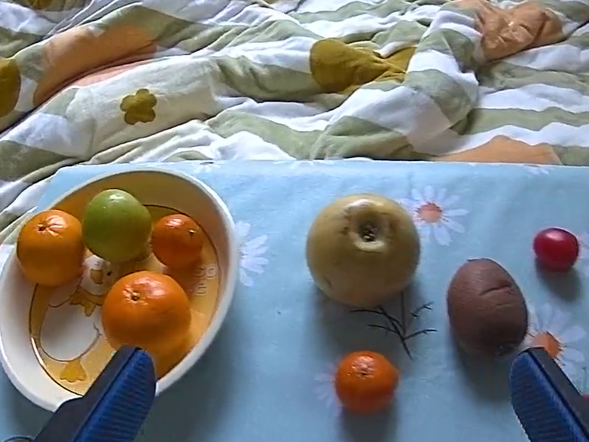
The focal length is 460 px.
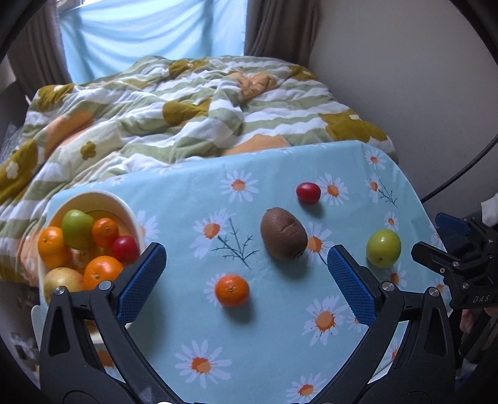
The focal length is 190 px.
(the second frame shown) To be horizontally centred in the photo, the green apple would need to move left.
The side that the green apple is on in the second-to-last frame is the left.
